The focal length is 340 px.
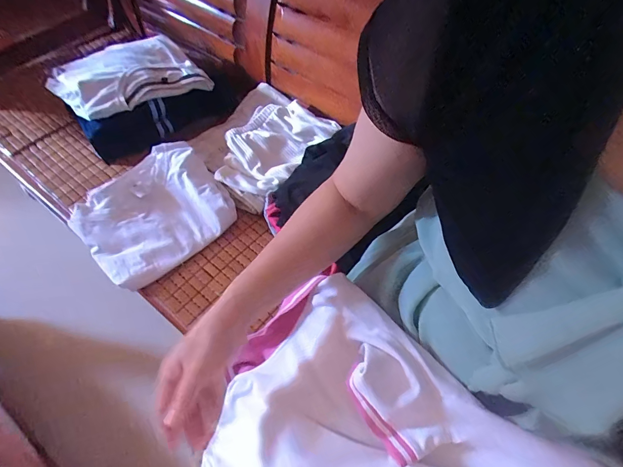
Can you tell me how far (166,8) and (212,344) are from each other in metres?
0.930

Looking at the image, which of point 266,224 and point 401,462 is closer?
point 401,462

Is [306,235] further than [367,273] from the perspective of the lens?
No

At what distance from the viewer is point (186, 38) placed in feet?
3.492

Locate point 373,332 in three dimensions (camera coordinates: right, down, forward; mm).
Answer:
(67, 107, 372)

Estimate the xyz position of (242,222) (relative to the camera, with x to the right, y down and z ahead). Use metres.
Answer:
(-0.127, -0.021, 0.639)

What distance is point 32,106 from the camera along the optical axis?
30.81 inches

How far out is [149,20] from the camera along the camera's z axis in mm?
977

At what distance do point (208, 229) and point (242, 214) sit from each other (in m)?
0.069

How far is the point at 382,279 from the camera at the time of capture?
419 millimetres

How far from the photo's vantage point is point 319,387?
1.258ft

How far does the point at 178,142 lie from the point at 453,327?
574 millimetres

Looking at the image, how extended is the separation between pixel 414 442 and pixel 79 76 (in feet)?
2.846

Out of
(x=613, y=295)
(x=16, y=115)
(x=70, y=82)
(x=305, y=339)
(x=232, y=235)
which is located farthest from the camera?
(x=16, y=115)

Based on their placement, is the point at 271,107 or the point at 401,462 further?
the point at 271,107

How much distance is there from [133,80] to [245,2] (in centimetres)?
26.5

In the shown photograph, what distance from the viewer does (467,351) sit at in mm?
338

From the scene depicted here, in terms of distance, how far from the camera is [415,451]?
13.46 inches

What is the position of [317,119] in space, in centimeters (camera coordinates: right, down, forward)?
(1.3, -23.8, 71.7)

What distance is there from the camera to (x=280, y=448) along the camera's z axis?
0.356 meters

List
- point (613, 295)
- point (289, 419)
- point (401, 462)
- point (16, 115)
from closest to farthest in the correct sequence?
point (613, 295), point (401, 462), point (289, 419), point (16, 115)

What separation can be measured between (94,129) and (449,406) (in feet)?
2.497

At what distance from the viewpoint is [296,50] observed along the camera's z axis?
2.442ft
